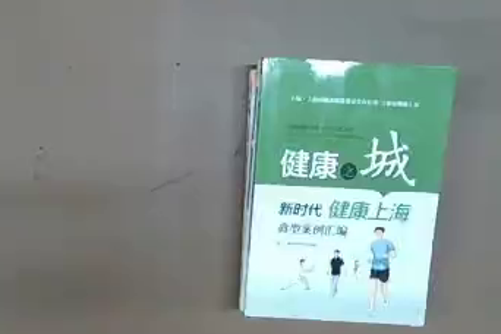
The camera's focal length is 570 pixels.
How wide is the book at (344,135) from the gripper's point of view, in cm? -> 17.8 centimeters
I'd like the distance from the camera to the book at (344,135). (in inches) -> 20.1 inches
